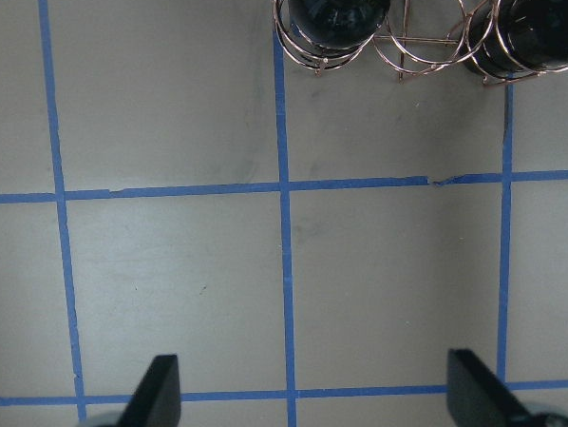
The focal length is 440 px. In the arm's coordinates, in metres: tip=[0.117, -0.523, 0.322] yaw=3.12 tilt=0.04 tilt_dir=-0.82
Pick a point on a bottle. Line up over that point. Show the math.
Bottle: pixel (337, 8)
Where the gripper would land: (297, 232)
Offset right in the image ≈ 0.025 m
Offset up in the image ≈ 0.174 m
Image right, in the arm's axes = (cos(yaw), sin(yaw)) = (cos(3.12), sin(3.12)) = (-1.000, 0.022)
Image up, in the arm's axes = (-sin(yaw), cos(yaw)) = (-0.022, -1.000)
Move = offset right × image right + offset up × image up = 0.025 × (-1.000, 0.022) + 0.174 × (-0.022, -1.000) = (-0.029, -0.173) m
Goal = tip + move = (0.117, -0.523) + (-0.029, -0.173) = (0.088, -0.696) m
Length of the move = √((-0.029)² + (-0.173)²) = 0.175 m
Already lined up (within 0.02 m)? 0.175 ≥ 0.02, so no
